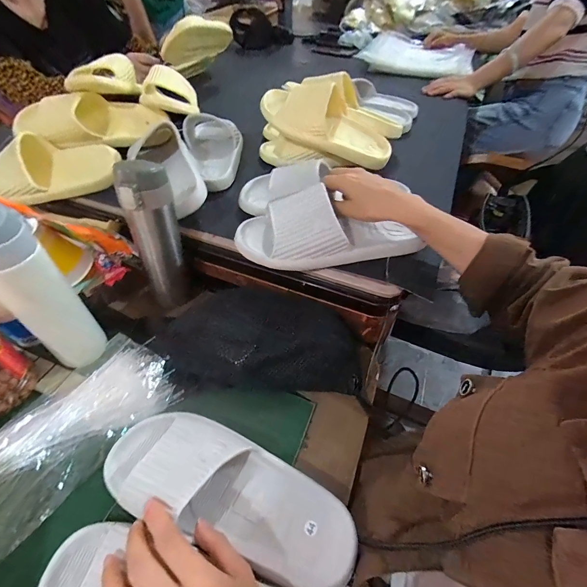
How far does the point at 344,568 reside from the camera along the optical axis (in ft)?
0.97

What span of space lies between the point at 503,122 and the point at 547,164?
0.34m

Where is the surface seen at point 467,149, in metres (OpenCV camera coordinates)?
(0.690, -0.568, 1.268)

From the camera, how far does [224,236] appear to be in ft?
1.64

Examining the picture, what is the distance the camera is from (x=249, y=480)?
34.1cm

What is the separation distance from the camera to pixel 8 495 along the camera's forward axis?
329 millimetres

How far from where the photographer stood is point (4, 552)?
0.981 ft

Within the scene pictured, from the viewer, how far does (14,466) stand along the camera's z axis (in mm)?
347

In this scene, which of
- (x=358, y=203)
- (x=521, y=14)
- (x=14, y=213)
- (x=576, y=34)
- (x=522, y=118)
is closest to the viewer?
(x=14, y=213)

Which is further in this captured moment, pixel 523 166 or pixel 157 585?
pixel 523 166

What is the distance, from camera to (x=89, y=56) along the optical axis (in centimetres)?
100.1

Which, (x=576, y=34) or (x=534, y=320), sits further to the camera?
(x=576, y=34)

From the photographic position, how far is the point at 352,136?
23.21 inches

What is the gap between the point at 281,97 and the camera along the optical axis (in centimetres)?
56.4

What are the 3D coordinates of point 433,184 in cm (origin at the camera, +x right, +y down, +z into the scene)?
(72.4, -56.5, 165.8)

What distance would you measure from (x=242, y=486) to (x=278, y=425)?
0.285 ft

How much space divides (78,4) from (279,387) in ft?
3.94

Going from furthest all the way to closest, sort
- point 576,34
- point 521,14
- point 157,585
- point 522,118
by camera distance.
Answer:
1. point 521,14
2. point 522,118
3. point 576,34
4. point 157,585

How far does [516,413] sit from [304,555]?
23.4cm

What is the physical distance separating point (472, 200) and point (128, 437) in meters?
1.54

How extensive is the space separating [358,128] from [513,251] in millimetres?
372

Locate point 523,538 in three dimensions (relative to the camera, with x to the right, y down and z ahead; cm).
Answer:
(13.3, 14.1, 18.3)

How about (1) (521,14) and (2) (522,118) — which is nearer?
(2) (522,118)
